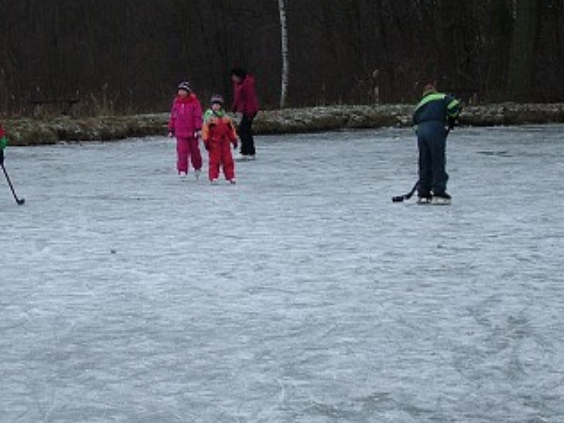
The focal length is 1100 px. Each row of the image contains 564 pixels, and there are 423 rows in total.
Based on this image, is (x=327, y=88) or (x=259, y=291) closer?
(x=259, y=291)

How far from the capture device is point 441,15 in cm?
3828

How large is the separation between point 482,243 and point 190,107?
703 cm

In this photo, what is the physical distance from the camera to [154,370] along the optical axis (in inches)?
216

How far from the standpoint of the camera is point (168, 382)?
5265 mm

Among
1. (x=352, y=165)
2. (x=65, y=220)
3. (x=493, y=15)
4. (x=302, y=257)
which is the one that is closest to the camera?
(x=302, y=257)

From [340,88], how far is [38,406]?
31.7 m

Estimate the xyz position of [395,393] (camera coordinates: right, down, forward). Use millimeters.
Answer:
(522, 842, 5096)

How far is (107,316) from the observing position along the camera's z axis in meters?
6.72

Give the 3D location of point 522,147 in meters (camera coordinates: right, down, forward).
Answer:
(4.38, -1.17, 20.40)

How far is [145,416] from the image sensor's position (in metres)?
4.75

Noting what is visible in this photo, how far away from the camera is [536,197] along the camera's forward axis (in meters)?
12.7

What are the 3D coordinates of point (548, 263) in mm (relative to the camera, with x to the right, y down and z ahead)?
(2011, 393, 8423)

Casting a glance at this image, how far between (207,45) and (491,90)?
46.9 feet

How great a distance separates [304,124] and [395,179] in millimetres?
11389

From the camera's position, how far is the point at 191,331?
6338 mm

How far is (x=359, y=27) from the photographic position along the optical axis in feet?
130

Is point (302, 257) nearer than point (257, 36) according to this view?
Yes

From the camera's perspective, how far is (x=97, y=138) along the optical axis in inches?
949

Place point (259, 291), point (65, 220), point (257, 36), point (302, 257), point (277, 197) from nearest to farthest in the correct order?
point (259, 291) < point (302, 257) < point (65, 220) < point (277, 197) < point (257, 36)

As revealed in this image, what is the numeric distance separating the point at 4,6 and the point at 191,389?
34.4 meters

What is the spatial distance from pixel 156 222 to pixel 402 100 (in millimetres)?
21902

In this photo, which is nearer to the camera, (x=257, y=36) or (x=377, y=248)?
(x=377, y=248)
